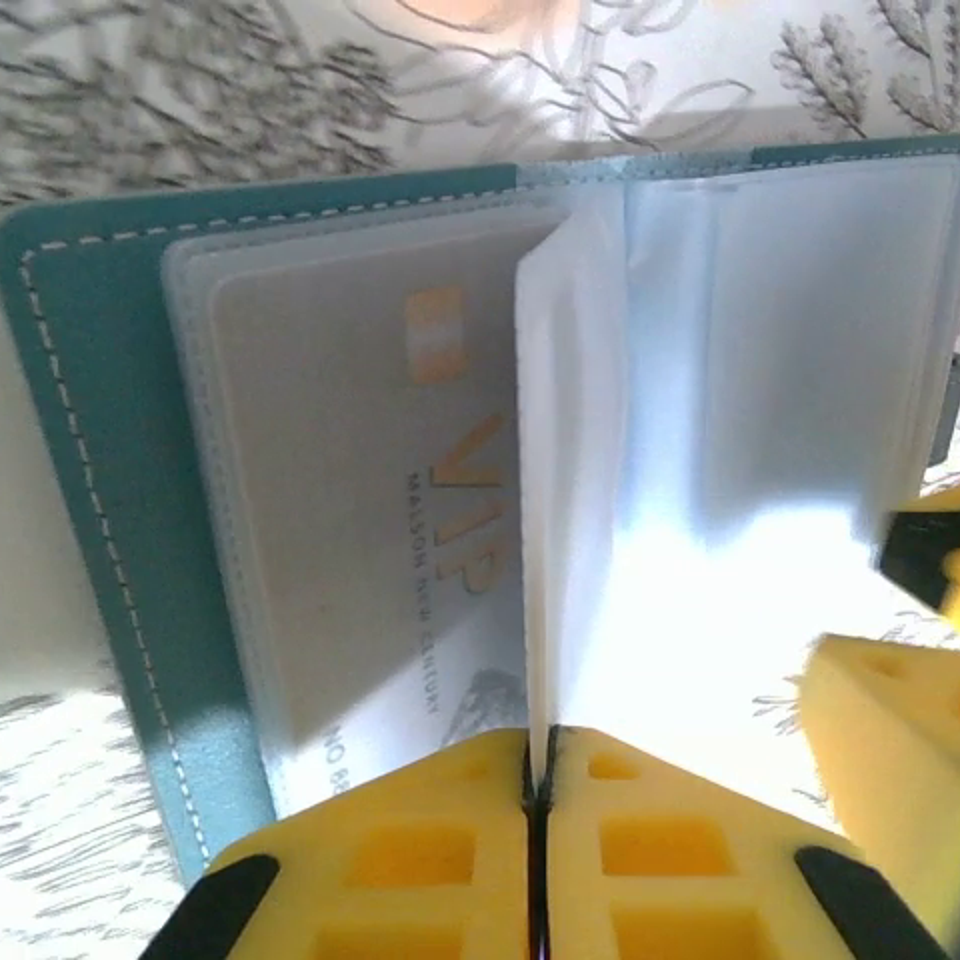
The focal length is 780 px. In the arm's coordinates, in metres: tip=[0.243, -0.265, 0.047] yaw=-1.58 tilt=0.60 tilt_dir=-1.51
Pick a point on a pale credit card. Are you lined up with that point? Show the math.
Pale credit card: at (377, 461)
Spot straight below the gripper: (437, 663)
Offset right in the picture ≈ -0.006 m
Offset up in the picture ≈ 0.033 m
Picture right, in the arm's axes = (cos(yaw), sin(yaw)) = (cos(-1.58), sin(-1.58)) = (-0.009, -1.000)
Picture up, in the arm's axes = (-sin(yaw), cos(yaw)) = (1.000, -0.009)
Move = offset right × picture right + offset up × picture up = -0.006 × (-0.009, -1.000) + 0.033 × (1.000, -0.009) = (0.033, 0.006) m
Target = tip + move = (0.243, -0.265) + (0.033, 0.006) = (0.276, -0.259) m
Length of the move = √(0.033² + 0.006²) = 0.034 m
Lined up (within 0.02 m)? 0.034 ≥ 0.02, so no
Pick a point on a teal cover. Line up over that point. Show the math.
Teal cover: at (65, 461)
Spot straight below the gripper: (437, 663)
Offset right in the picture ≈ -0.039 m
Offset up in the picture ≈ 0.039 m
Picture right, in the arm's axes = (cos(yaw), sin(yaw)) = (cos(-1.58), sin(-1.58)) = (-0.009, -1.000)
Picture up, in the arm's axes = (-sin(yaw), cos(yaw)) = (1.000, -0.009)
Move = offset right × picture right + offset up × picture up = -0.039 × (-0.009, -1.000) + 0.039 × (1.000, -0.009) = (0.039, 0.039) m
Target = tip + move = (0.243, -0.265) + (0.039, 0.039) = (0.282, -0.226) m
Length of the move = √(0.039² + 0.039²) = 0.055 m
Lined up before moving (within 0.02 m)? 0.055 ≥ 0.02, so no
